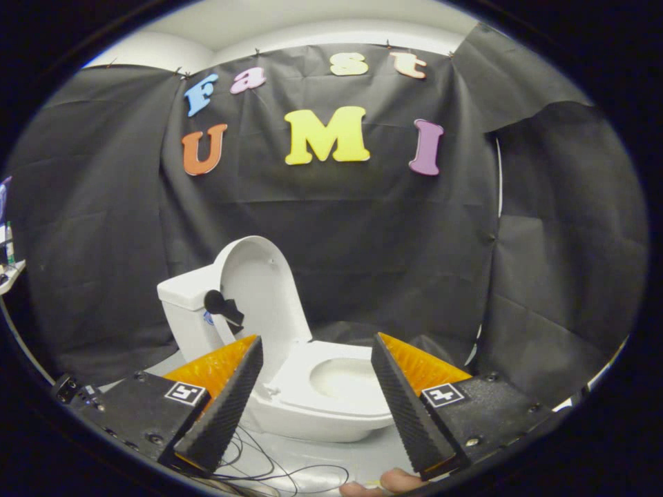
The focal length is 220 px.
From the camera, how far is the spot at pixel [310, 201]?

Roughly 1.055 m

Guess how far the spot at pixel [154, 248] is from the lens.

Roughly 1.023 m

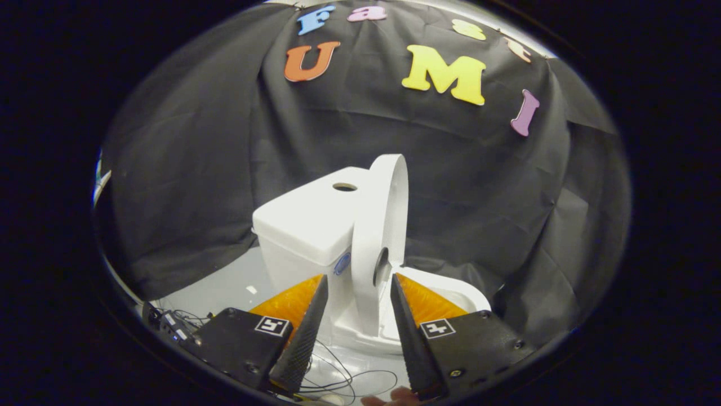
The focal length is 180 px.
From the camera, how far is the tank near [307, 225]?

Roughly 0.209 m

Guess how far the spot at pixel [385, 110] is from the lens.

Roughly 0.770 m

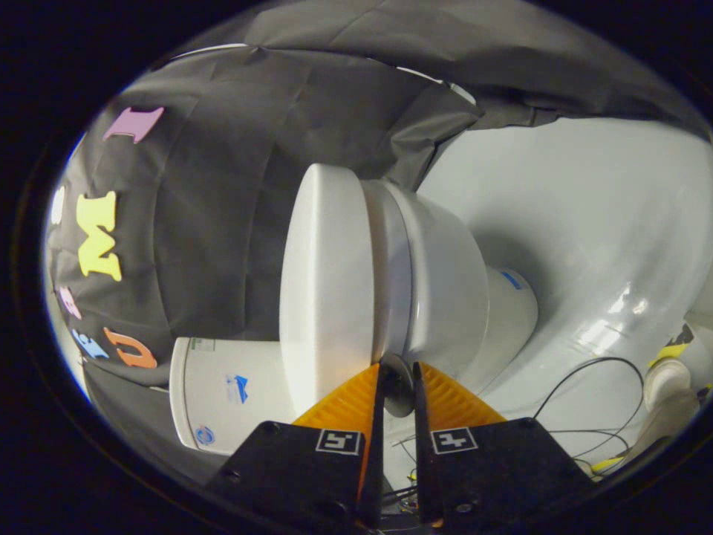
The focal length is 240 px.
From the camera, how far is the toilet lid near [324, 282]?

Roughly 0.148 m

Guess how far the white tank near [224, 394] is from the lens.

Roughly 0.380 m

